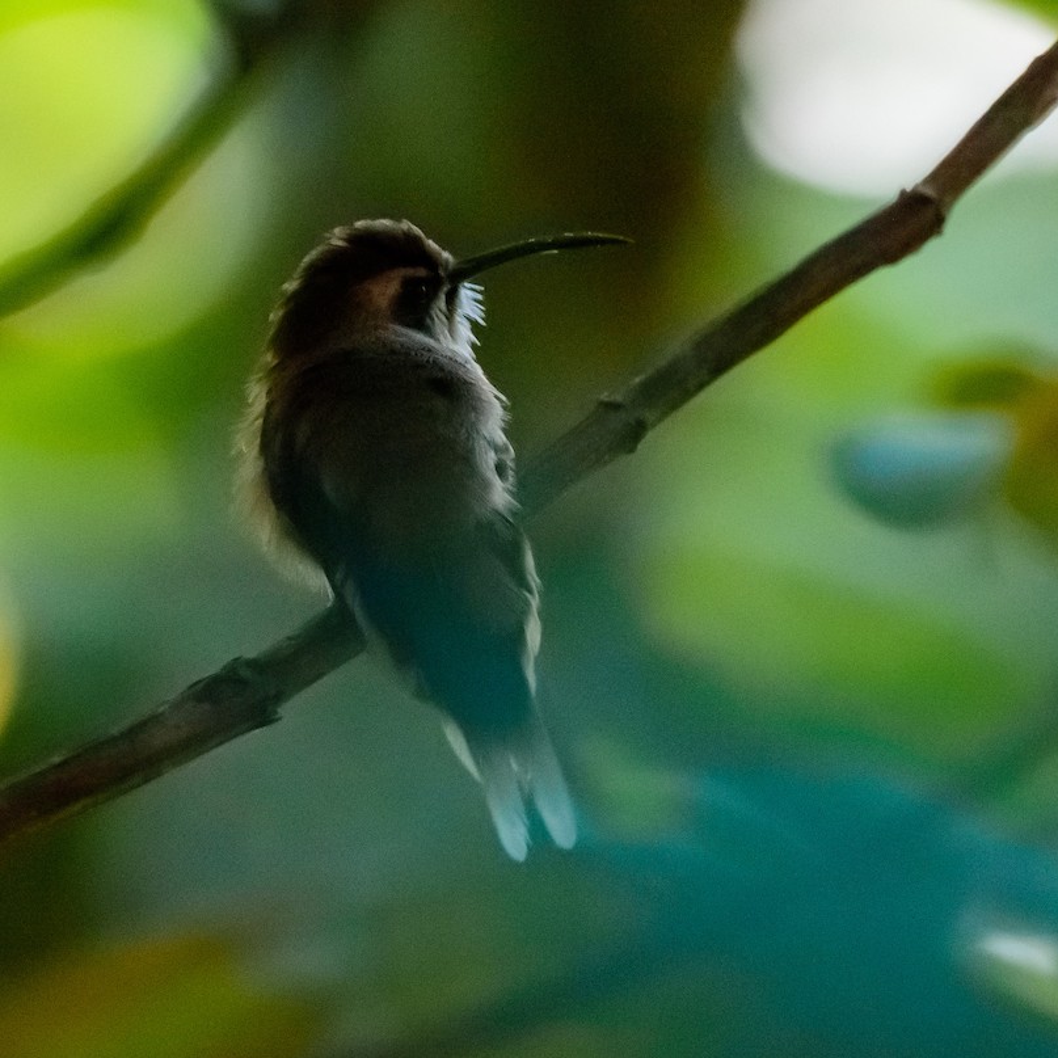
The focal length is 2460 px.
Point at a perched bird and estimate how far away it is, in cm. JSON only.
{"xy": [411, 489], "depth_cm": 31.2}
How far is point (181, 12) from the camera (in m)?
0.378
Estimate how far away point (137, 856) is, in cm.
35.7
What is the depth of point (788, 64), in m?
0.390
